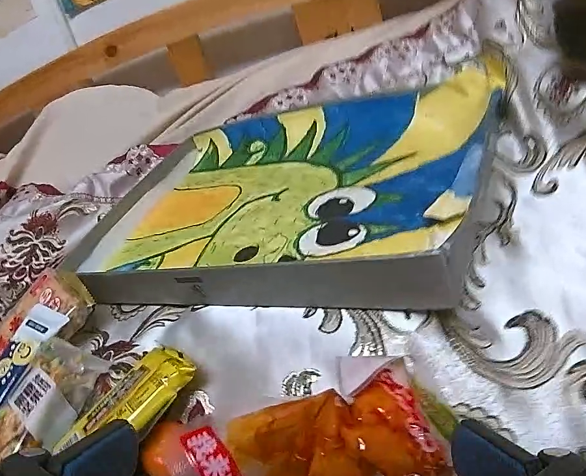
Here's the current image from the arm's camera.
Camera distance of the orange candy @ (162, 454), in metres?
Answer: ~0.222 metres.
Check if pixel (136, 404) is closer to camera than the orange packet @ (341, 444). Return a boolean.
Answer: False
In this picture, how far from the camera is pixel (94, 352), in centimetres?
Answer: ~31.4 centimetres.
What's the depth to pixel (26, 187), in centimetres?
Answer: ~58.8 centimetres.
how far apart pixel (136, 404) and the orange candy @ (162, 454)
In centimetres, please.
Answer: ~3.0 centimetres.
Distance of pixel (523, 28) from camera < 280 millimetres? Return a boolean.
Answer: False
